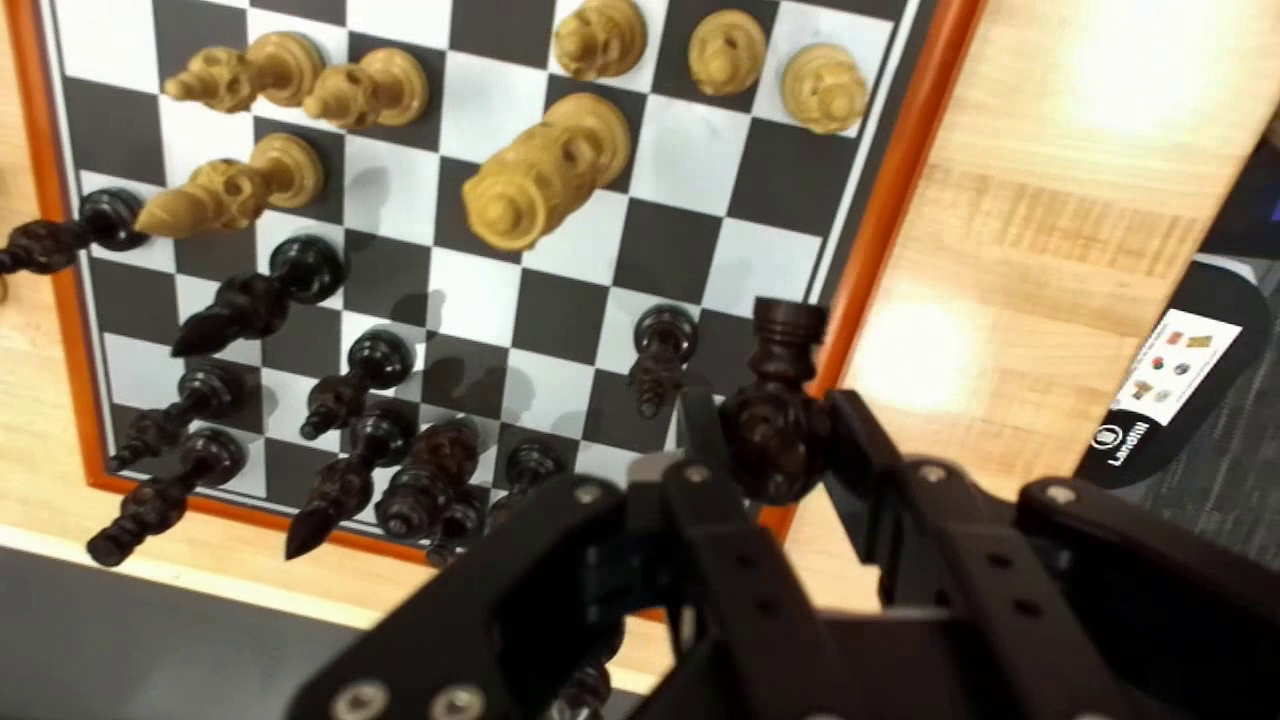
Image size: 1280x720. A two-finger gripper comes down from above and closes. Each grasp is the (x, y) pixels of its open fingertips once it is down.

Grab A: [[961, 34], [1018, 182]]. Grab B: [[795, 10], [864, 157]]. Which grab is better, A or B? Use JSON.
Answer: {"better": "B", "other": "misses"}

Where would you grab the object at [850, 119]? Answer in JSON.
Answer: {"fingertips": [[773, 138], [876, 39]]}

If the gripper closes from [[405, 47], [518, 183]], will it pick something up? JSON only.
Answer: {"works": false, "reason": "finger_hits_object"}

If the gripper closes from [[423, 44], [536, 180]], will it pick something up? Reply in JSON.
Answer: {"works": false, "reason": "finger_hits_object"}

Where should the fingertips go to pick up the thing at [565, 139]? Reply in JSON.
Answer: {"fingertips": [[478, 118], [585, 245]]}

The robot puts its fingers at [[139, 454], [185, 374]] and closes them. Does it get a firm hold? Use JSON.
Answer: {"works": true}

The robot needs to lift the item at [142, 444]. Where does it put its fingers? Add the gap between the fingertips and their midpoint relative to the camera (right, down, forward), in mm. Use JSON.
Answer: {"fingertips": [[113, 371], [225, 467]], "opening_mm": 61, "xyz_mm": [-209, 26, 326]}

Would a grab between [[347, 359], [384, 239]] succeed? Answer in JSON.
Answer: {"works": false, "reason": "misses"}

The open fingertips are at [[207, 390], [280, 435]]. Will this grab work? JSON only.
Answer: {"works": false, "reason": "misses"}

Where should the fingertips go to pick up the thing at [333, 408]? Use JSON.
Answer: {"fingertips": [[269, 358], [417, 424]]}

